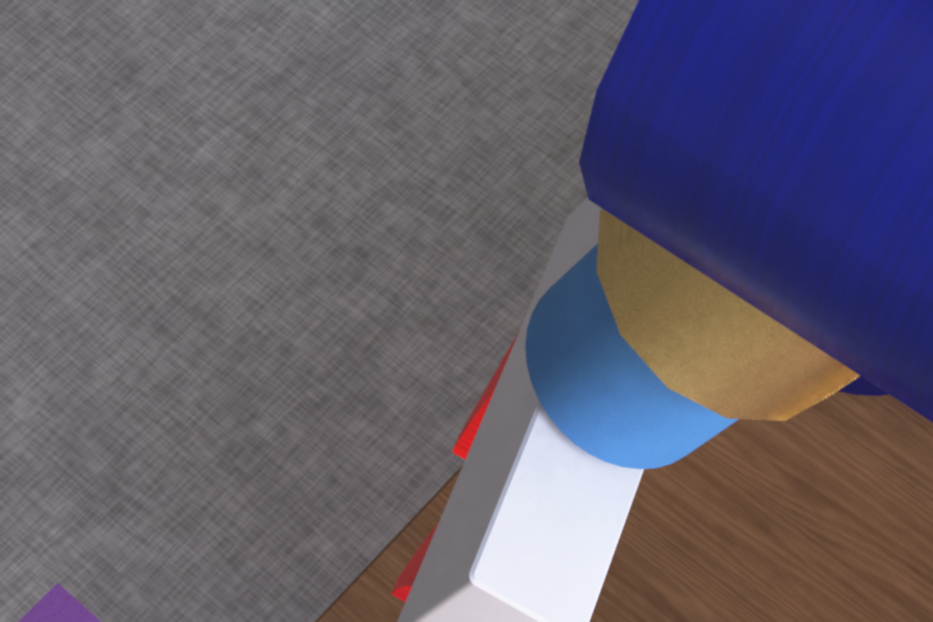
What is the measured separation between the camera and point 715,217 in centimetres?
38.6

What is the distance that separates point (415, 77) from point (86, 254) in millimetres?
393

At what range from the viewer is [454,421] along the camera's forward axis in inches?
75.47

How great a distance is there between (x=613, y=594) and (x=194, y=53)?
1319 mm

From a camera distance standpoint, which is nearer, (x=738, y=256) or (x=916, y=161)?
(x=916, y=161)

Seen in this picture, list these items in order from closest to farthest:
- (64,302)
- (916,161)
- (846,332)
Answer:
(916,161) < (846,332) < (64,302)

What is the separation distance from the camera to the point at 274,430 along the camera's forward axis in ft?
6.288

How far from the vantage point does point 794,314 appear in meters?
0.393

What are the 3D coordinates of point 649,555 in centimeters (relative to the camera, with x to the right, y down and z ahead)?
(8.6, 11.5, 93.7)

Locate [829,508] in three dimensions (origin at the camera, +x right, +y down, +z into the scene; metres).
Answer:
(0.172, 0.094, 0.947)

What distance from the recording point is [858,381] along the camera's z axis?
0.958m

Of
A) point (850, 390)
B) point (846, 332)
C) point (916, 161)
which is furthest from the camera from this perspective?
point (850, 390)

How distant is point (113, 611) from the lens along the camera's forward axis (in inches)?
72.13

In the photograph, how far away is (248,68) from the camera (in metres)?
2.120

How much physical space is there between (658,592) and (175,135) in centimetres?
125.8

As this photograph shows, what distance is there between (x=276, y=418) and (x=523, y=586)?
1.467 meters

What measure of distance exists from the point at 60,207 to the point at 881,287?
1.747 m

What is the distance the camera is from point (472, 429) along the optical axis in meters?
0.599

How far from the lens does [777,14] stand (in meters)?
0.369

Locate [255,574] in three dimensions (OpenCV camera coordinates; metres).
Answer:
(-0.196, 0.244, 1.846)

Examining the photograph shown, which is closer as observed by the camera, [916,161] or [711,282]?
[916,161]

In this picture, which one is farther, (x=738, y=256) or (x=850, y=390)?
(x=850, y=390)

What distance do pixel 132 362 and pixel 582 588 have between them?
1.521 m
